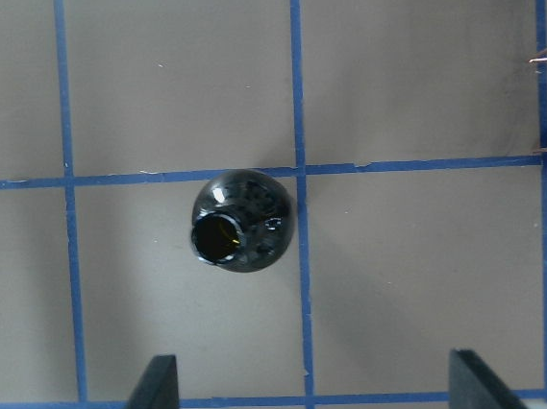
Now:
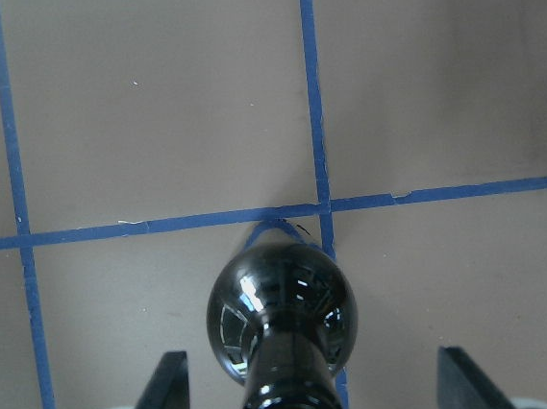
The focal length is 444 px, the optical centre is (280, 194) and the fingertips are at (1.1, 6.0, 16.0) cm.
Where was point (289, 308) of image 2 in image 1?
[243, 205]
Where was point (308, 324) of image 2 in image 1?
[253, 216]
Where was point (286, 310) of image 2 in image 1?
[241, 205]
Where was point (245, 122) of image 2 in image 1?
[242, 100]
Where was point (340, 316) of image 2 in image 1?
[280, 223]
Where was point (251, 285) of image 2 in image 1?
[220, 192]
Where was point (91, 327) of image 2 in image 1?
[115, 252]
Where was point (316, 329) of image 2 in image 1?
[258, 222]
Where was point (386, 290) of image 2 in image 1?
[346, 240]
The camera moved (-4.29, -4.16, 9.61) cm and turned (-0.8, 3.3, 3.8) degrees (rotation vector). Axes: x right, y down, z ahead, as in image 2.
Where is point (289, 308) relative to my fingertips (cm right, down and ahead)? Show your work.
Match in image 1: (243, 205)
Lens distortion: small
Without the rotation = (243, 205) rotated by (0.8, -3.3, -3.8) degrees = (218, 202)
Shift in y = 202 − 308 = -106 px
Pixels from centre = 202 − 194 = 8 px
Depth = (focal length × move down − pixels from centre × move ahead) / shift = (444 × (-4.16) − 8 × 9.61) / (-106) = (-1847.04 − 76.88) / (-106) = -1923.92 / (-106) = 18.2 cm
Right of the camera = (x − centre x) × depth / focal length = (289 − 280) × 18.2 / 444 = 0.4 cm
Down from the camera = (y − centre y) × depth / focal length = (308 − 194) × 18.2 / 444 = 4.7 cm
Offset = (right, down, depth) − fingertips = (0.4, 4.7, 18.2) − (1.1, 6.0, 16.0) = (-0.7, -1.3, 2.2) cm
Between the fingers? no
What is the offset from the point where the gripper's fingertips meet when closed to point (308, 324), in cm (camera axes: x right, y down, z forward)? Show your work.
Match in image 1: (253, 216)
Lens distortion: small
Without the rotation = (253, 216) rotated by (0.8, -3.3, -3.8) degrees = (229, 212)
Shift in y = 212 − 324 = -112 px
Pixels from centre = 212 − 194 = 18 px
Depth = (focal length × move down − pixels from centre × move ahead) / shift = (444 × (-4.16) − 18 × 9.61) / (-112) = (-1847.04 − 172.98) / (-112) = -2020.02 / (-112) = 18.0 cm
Right of the camera = (x − centre x) × depth / focal length = (308 − 280) × 18.0 / 444 = 1.1 cm
Down from the camera = (y − centre y) × depth / focal length = (324 − 194) × 18.0 / 444 = 5.3 cm
Offset = (right, down, depth) − fingertips = (1.1, 5.3, 18.0) − (1.1, 6.0, 16.0) = (0.0, -0.7, 2.0) cm
Between the fingers? no
